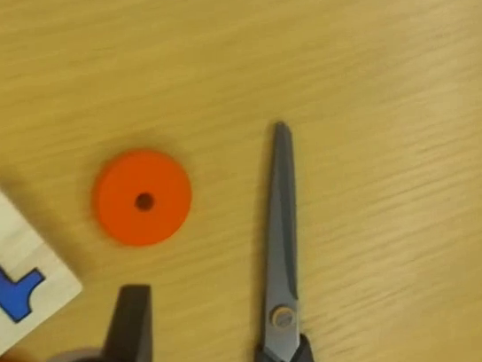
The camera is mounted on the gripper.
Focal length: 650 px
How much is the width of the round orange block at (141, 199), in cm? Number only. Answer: 3.6
